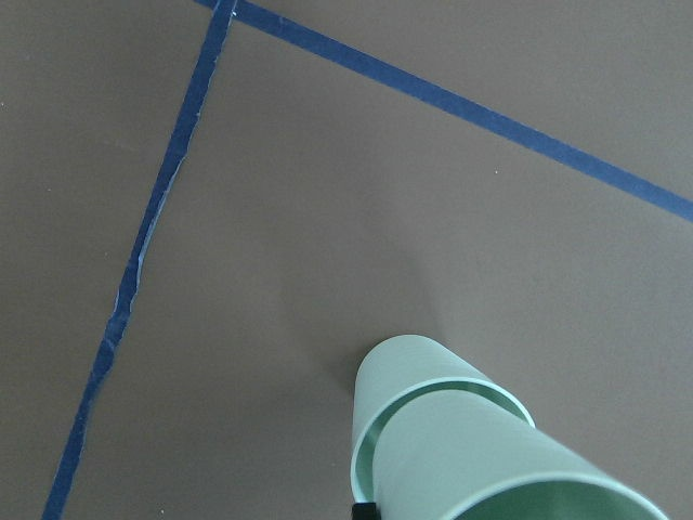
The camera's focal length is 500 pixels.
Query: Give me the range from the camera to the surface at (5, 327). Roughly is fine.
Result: 26 cm
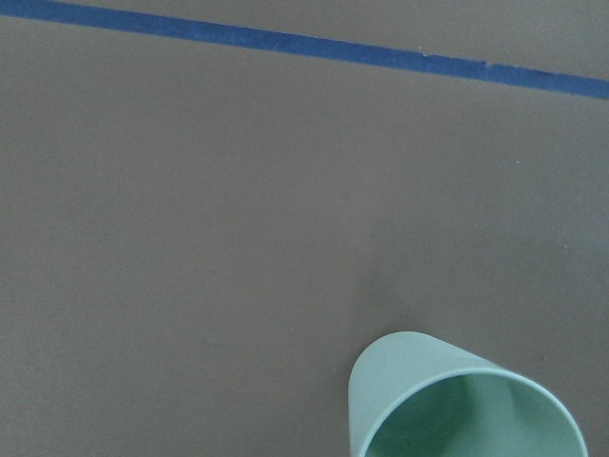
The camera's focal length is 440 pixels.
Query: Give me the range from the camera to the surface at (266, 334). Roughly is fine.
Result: 22 cm
